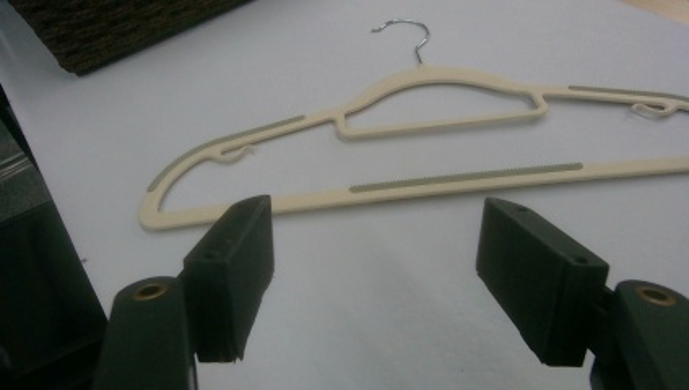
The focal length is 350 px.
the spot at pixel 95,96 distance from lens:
29.8 cm
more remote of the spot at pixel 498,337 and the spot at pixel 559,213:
The spot at pixel 559,213
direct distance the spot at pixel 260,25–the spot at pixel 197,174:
18.9 cm
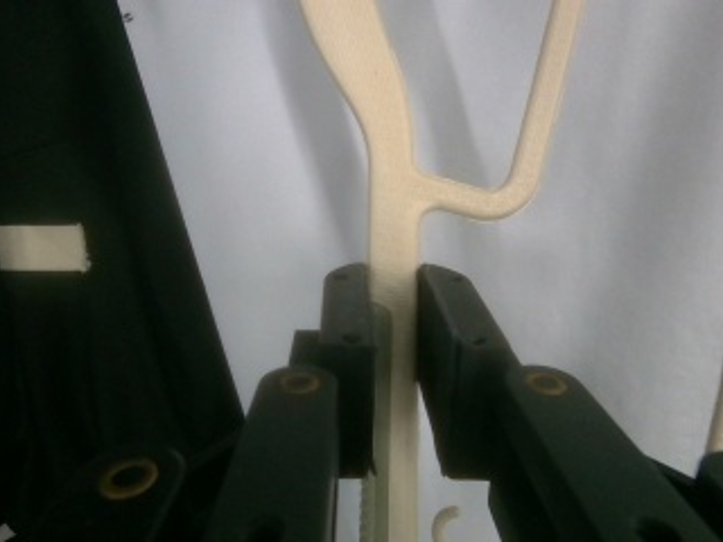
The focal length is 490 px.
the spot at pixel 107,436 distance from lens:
23.6 cm
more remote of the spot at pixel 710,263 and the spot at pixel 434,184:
The spot at pixel 710,263
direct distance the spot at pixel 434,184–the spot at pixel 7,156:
22.6 cm
